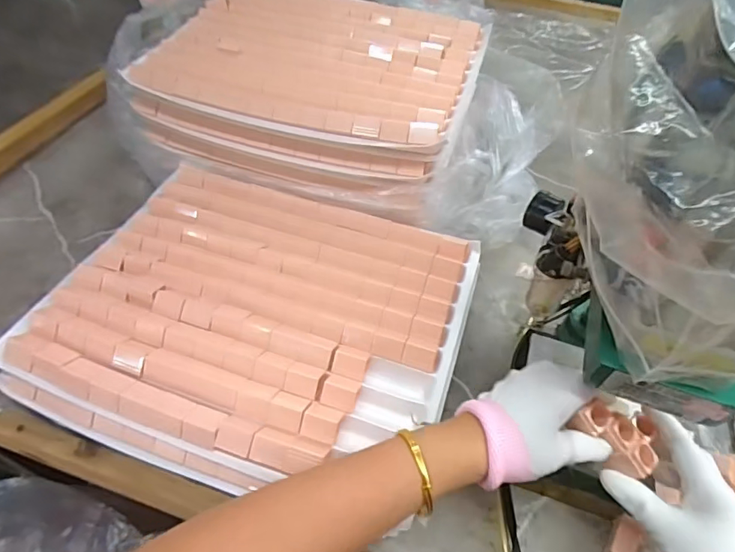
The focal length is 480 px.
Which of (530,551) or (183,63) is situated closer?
(530,551)

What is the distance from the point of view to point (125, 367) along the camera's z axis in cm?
43.4

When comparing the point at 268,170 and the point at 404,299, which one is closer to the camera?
the point at 404,299

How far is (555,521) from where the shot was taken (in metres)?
0.427

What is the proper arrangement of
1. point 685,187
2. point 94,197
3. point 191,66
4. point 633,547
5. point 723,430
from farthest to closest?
point 94,197 → point 191,66 → point 723,430 → point 633,547 → point 685,187

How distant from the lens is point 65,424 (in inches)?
17.23

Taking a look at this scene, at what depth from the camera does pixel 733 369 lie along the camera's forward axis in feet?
0.939

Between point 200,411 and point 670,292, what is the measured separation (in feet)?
1.181

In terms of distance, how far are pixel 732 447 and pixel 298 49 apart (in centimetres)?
64.5

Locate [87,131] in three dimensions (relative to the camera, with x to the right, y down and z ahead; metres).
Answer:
(-0.406, -0.211, 0.707)

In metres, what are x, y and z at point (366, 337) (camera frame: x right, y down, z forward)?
(0.000, 0.058, 0.458)

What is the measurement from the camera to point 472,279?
523 millimetres

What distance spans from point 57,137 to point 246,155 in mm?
323

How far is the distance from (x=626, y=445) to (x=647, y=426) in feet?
0.119

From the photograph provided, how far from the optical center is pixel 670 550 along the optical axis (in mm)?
329

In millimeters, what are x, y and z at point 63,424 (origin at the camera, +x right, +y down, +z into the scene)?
(-267, 130, 439)

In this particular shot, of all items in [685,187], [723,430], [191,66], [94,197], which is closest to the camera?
[685,187]

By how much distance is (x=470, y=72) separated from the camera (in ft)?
1.969

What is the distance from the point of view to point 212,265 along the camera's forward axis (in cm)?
50.7

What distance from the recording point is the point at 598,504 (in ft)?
1.431

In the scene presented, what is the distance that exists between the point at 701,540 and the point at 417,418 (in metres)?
0.220

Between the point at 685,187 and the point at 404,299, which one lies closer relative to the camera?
the point at 685,187

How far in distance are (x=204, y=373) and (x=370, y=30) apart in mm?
481
